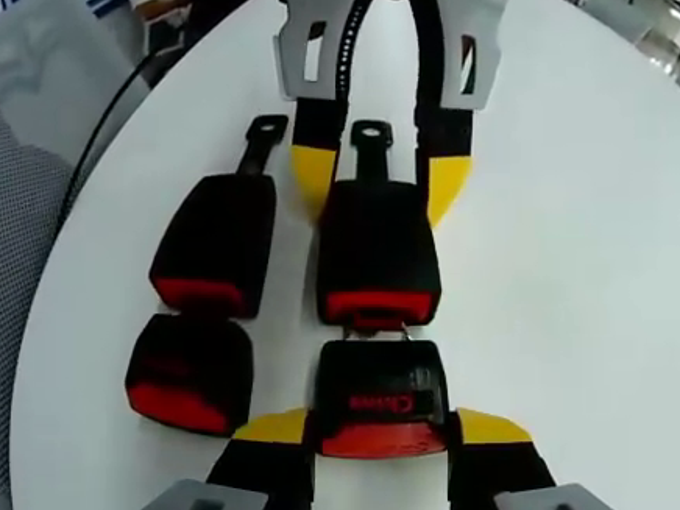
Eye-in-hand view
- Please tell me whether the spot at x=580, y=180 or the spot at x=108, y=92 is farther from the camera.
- the spot at x=108, y=92
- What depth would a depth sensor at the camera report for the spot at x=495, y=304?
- 15.7 cm
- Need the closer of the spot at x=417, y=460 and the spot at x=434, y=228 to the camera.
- the spot at x=417, y=460
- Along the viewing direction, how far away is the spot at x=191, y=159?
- 21.8 cm
